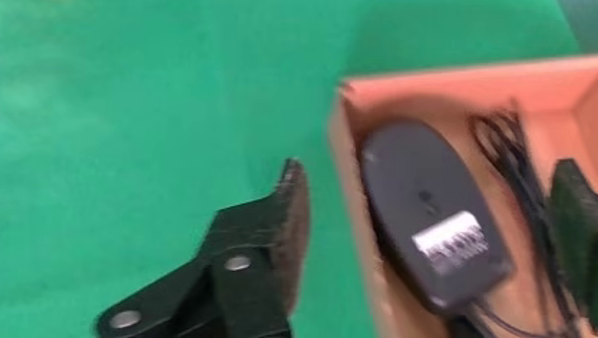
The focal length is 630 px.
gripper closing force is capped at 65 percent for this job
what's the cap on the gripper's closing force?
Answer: 65 percent
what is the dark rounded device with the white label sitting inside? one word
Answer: box
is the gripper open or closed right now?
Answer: it's open
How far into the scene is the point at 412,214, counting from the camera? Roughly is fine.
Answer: Estimated at 0.32 m.
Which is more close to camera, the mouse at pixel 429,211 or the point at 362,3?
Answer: That's the mouse at pixel 429,211.
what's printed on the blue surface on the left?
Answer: the surface is green, not blue
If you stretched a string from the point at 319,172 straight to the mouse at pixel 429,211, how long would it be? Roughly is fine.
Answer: Around 0.07 m.
